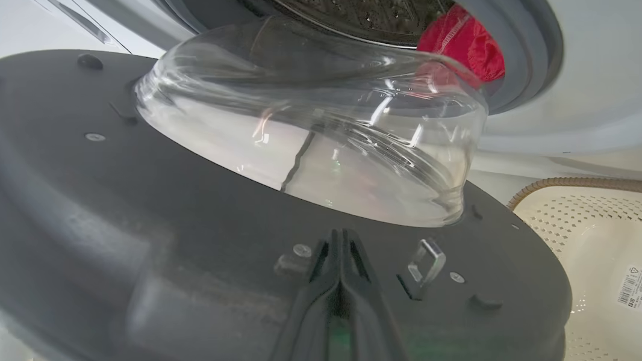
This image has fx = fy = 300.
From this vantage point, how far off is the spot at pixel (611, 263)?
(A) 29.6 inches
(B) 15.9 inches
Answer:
B
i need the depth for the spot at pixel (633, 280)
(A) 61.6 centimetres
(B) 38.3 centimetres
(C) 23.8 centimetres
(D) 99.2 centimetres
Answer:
B
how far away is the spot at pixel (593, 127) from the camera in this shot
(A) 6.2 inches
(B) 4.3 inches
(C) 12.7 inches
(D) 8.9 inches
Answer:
D
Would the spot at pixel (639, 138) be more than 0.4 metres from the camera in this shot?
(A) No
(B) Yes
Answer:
A
